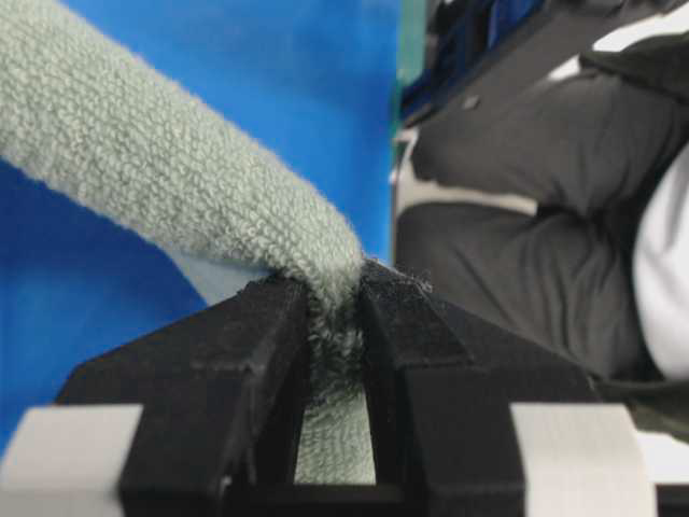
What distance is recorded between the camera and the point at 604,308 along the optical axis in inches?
31.15

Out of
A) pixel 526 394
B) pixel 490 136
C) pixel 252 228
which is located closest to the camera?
pixel 526 394

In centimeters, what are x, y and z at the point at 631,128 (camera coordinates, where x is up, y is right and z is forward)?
(14.3, 34.1, 77.8)

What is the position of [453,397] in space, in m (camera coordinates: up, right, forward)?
(-0.018, 0.016, 0.088)

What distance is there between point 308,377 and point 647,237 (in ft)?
2.364

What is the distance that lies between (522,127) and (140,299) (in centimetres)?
49.8

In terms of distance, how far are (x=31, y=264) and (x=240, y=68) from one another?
17.0cm

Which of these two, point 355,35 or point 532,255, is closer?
point 355,35

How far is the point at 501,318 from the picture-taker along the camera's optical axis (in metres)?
0.766

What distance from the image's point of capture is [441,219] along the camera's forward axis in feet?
2.500

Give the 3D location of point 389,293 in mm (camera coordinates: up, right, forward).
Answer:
(-8, 11, 131)

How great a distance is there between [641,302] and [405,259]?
280 mm

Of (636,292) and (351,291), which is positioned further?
(636,292)

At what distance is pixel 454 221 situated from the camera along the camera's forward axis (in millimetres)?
763

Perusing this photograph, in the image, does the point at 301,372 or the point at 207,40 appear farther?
the point at 207,40

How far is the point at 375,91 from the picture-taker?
0.444 meters

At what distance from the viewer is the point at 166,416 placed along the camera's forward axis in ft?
0.273

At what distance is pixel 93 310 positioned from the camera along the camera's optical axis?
1.316ft

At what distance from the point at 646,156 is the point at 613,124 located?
0.055m

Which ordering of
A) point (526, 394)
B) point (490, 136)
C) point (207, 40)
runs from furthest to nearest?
point (490, 136), point (207, 40), point (526, 394)

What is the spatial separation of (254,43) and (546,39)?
218mm

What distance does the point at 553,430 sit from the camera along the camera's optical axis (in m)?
0.076

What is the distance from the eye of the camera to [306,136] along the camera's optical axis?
0.434 meters
